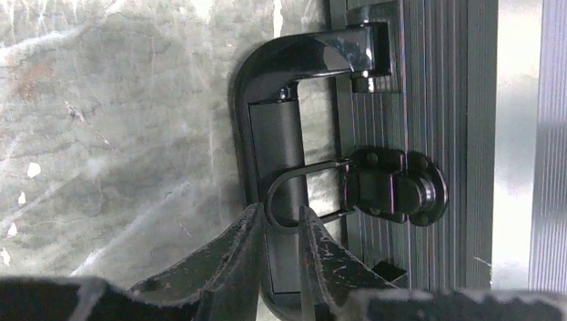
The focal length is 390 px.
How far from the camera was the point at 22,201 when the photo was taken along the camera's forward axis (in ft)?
0.428

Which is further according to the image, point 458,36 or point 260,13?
point 260,13

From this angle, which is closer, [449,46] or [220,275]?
[220,275]

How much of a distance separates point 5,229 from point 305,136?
0.426ft

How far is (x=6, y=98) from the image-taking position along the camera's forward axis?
12.5cm

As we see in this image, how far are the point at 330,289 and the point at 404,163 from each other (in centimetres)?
10.9

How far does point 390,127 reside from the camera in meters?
0.173

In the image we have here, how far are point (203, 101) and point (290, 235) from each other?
0.228 ft

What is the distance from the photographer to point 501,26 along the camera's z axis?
128 millimetres

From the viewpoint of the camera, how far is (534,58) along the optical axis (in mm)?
132

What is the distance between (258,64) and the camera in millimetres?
158

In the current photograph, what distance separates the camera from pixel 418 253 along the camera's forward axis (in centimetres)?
17.6

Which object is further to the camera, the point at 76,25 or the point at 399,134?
the point at 399,134

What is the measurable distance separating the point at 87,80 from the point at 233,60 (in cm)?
5.9

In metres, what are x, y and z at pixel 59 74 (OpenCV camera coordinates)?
(-0.074, -0.029, 0.133)

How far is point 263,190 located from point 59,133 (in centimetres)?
7.9

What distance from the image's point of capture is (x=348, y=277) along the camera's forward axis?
0.262 feet

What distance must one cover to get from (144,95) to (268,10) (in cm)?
7.0

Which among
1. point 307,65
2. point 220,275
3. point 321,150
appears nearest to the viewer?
point 220,275

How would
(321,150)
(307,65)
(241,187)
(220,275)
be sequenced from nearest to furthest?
(220,275) < (307,65) < (241,187) < (321,150)

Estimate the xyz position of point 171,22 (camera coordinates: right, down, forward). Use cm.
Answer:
(-4.3, -5.3, 15.4)

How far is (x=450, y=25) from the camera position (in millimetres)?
142

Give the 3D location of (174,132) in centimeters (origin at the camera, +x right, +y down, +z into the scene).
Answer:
(-4.4, -1.1, 16.0)
